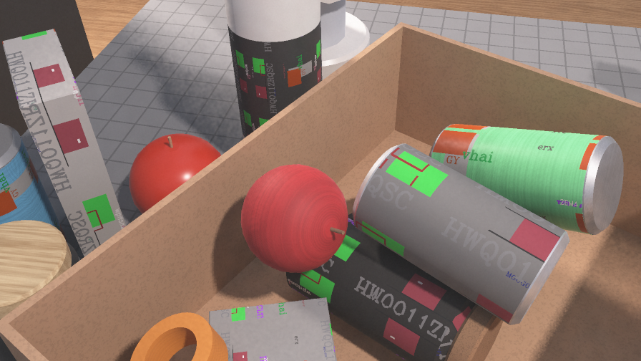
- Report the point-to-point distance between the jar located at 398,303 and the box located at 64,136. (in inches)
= 9.7
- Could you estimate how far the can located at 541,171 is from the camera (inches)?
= 15.8
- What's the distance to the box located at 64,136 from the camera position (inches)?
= 15.9
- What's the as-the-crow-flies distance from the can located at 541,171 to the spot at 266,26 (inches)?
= 8.8
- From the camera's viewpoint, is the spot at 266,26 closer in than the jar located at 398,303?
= No
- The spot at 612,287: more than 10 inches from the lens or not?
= Yes
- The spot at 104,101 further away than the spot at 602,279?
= Yes
